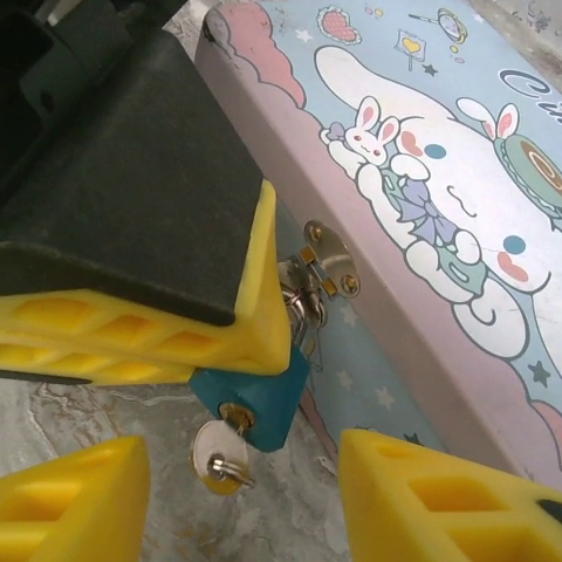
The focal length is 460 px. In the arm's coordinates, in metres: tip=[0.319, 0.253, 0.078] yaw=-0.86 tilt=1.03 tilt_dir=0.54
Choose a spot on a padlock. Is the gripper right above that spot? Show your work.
Padlock: at (254, 392)
Spot straight below the gripper: (243, 454)
Gap right in the image ~ 0.001 m
Gap up in the image ~ 0.011 m
Image right, in the arm's axes = (cos(yaw), sin(yaw)) = (cos(-0.86), sin(-0.86)) = (0.652, -0.758)
Image up, in the arm's axes = (-sin(yaw), cos(yaw)) = (0.758, 0.652)
Move = gap right * image right + gap up * image up = 0.001 * (0.652, -0.758) + 0.011 * (0.758, 0.652) = (0.009, 0.006) m
Target = tip + move = (0.319, 0.253) + (0.009, 0.006) = (0.328, 0.259) m
Length of the move = sqrt(0.009**2 + 0.006**2) = 0.011 m
Lined up (within 0.02 m)? 0.011 < 0.02, so yes
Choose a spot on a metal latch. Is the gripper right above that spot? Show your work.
Metal latch: at (329, 264)
Spot straight below the gripper: (243, 454)
Gap right in the image ~ 0.023 m
Gap up in the image ~ 0.048 m
Image right, in the arm's axes = (cos(yaw), sin(yaw)) = (cos(-0.86), sin(-0.86)) = (0.652, -0.758)
Image up, in the arm's axes = (-sin(yaw), cos(yaw)) = (0.758, 0.652)
Move = gap right * image right + gap up * image up = 0.023 * (0.652, -0.758) + 0.048 * (0.758, 0.652) = (0.051, 0.014) m
Target = tip + move = (0.319, 0.253) + (0.051, 0.014) = (0.370, 0.267) m
Length of the move = sqrt(0.051**2 + 0.014**2) = 0.053 m
Lined up (within 0.02 m)? 0.053 >= 0.02, so no
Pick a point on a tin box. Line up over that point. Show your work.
Tin box: at (471, 234)
Spot straight below the gripper: (243, 454)
Gap right in the image ~ 0.058 m
Gap up in the image ~ 0.055 m
Image right, in the arm's axes = (cos(yaw), sin(yaw)) = (cos(-0.86), sin(-0.86)) = (0.652, -0.758)
Image up, in the arm's axes = (-sin(yaw), cos(yaw)) = (0.758, 0.652)
Move = gap right * image right + gap up * image up = 0.058 * (0.652, -0.758) + 0.055 * (0.758, 0.652) = (0.080, -0.008) m
Target = tip + move = (0.319, 0.253) + (0.080, -0.008) = (0.399, 0.245) m
Length of the move = sqrt(0.080**2 + (-0.008)**2) = 0.080 m
Lined up to begin with (within 0.02 m)? 0.080 >= 0.02, so no
